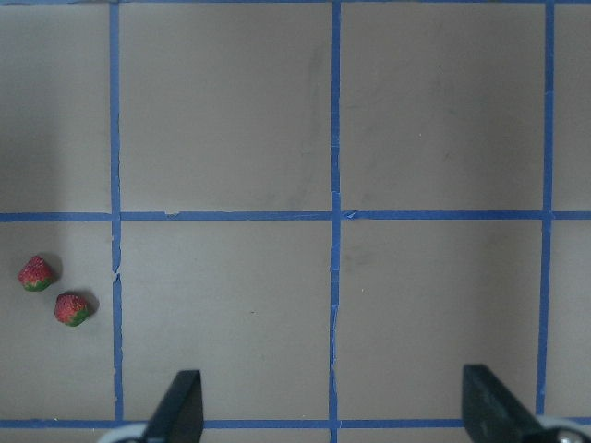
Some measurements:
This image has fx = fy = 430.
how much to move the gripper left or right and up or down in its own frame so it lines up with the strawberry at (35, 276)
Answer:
left by 29.0 cm, down by 2.9 cm
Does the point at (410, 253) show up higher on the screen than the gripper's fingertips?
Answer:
yes
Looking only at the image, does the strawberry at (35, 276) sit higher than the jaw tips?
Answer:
yes
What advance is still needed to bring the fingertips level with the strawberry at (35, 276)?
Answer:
approximately 28.5 cm
